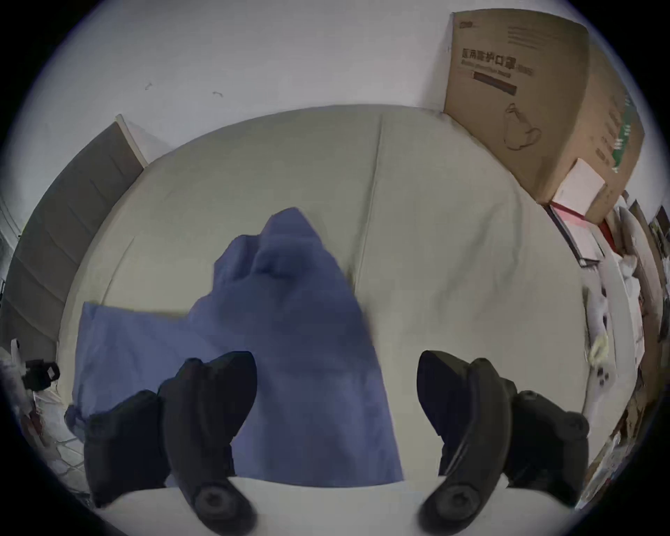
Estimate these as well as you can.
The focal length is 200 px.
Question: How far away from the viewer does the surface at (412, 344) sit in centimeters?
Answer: 16.3

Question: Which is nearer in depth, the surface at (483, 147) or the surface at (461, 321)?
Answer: surface at (461, 321)

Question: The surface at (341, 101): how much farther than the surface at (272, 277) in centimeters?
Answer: 38.9

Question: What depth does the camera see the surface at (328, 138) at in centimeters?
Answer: 39.1

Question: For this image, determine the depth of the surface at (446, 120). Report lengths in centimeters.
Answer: 48.3

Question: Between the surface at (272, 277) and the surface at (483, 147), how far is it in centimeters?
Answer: 62.0

